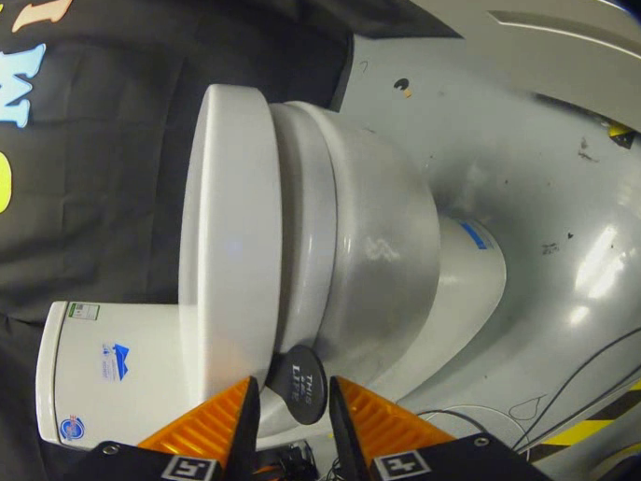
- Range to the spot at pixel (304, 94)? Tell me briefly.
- It's about 901 mm away.
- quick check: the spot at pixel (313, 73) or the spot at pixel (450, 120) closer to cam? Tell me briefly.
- That would be the spot at pixel (450, 120).
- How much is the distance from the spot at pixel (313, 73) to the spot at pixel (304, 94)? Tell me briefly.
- About 96 mm, straight-line.
